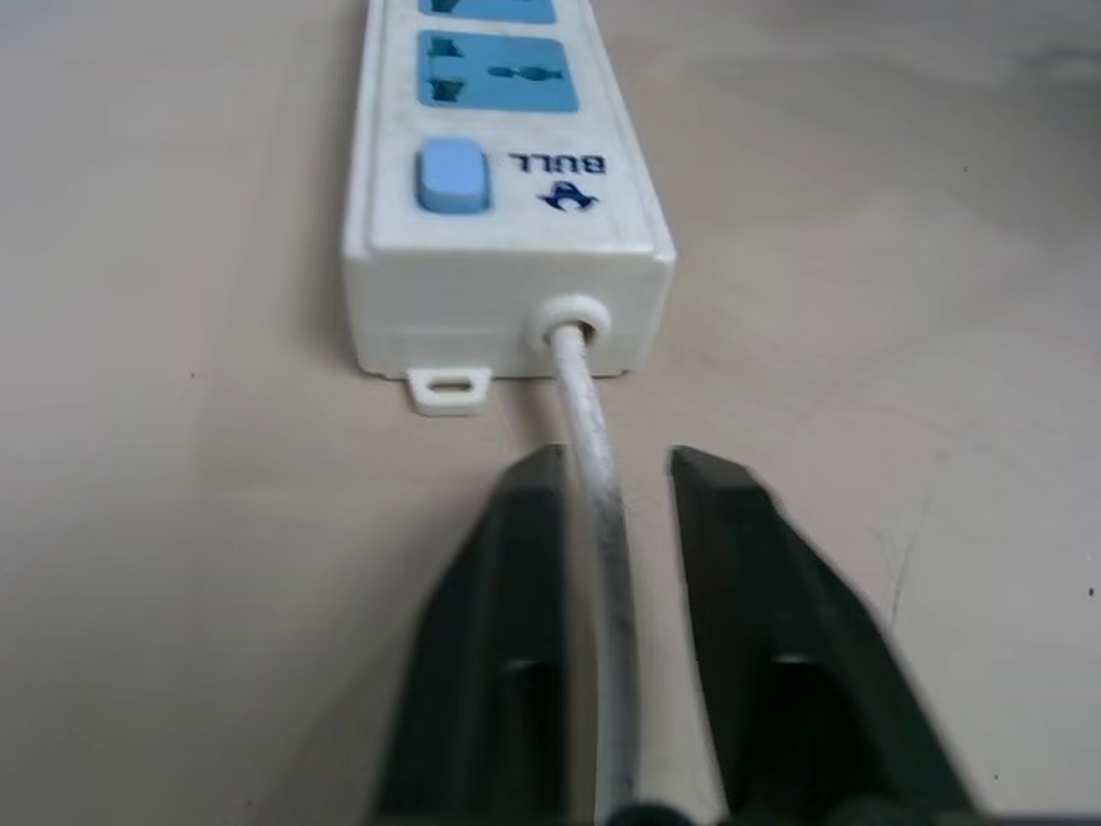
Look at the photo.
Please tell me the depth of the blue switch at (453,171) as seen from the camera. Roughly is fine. 11 centimeters
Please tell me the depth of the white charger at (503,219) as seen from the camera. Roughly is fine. 11 centimeters
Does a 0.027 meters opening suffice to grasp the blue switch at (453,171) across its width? yes
